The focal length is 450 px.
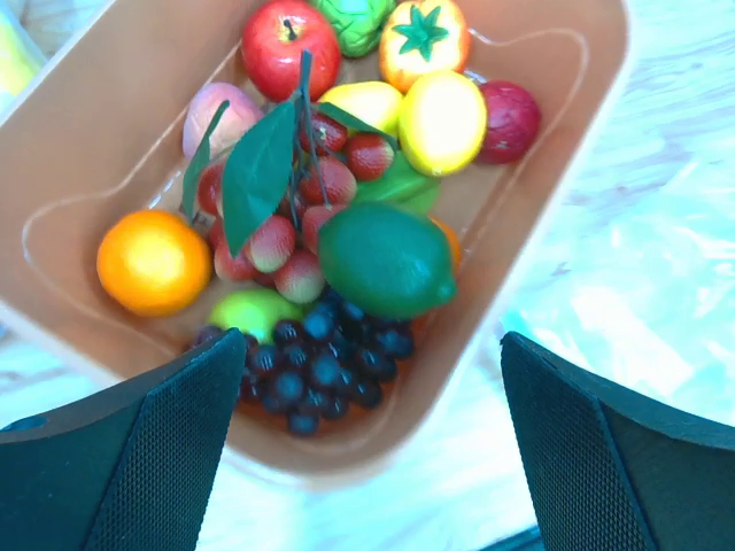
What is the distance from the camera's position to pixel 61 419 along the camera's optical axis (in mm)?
74

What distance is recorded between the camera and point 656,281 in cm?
43.4

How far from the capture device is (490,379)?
0.399m

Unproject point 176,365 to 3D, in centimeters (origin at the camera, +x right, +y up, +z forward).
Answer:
(-4.8, -2.1, 10.7)

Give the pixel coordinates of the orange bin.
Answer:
(551, 148)

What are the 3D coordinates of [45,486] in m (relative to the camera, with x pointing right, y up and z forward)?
(-0.044, -0.028, 0.059)

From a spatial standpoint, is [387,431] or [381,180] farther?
[381,180]

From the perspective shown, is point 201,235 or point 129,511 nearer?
point 129,511

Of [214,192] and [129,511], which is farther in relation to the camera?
[214,192]

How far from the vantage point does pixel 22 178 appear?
0.805ft

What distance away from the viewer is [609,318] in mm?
422

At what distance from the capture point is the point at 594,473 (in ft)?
0.280

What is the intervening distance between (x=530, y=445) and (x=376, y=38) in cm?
36.4

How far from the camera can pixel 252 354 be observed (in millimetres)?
258

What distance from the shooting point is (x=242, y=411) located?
0.859 ft

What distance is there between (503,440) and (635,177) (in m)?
0.295

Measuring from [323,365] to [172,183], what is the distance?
221 millimetres

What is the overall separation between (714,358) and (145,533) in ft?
1.661
